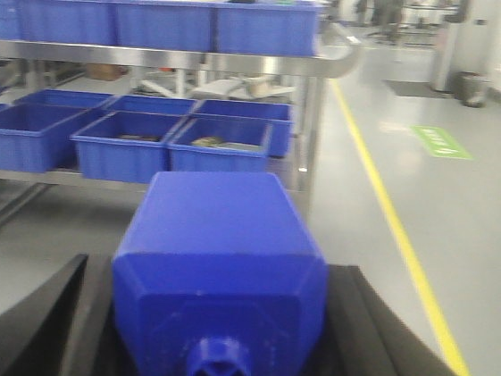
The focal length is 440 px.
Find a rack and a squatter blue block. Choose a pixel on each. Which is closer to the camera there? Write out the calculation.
Rack: pixel (197, 61), depth ≈ 148.7 cm
Squatter blue block: pixel (220, 268), depth ≈ 8.7 cm
Compare the depths: 8.7 < 148.7
Closer to the camera: squatter blue block
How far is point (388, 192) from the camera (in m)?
2.48
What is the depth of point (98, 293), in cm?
9.6
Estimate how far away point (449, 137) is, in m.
3.37
